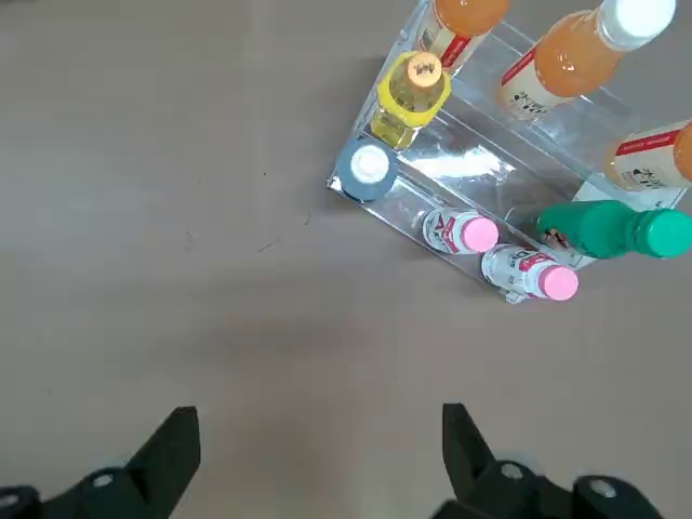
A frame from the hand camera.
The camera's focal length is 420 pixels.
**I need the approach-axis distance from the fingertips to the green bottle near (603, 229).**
Roughly 0.288 metres.

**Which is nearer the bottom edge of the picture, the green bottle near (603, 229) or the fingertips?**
The fingertips.

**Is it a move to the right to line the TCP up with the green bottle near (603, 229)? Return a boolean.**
True

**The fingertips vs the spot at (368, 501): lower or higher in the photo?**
Higher.

